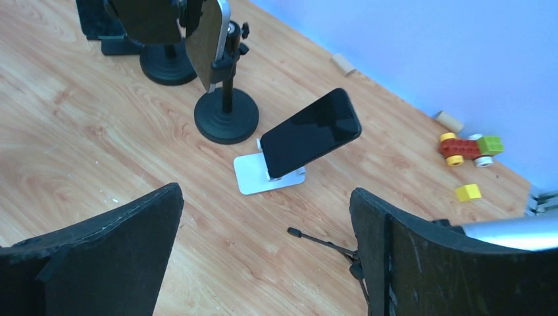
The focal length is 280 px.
the thin black tripod leg at (x=322, y=243) observed depth: 40.7 cm.
required lateral move for the thin black tripod leg at (x=322, y=243): Right.
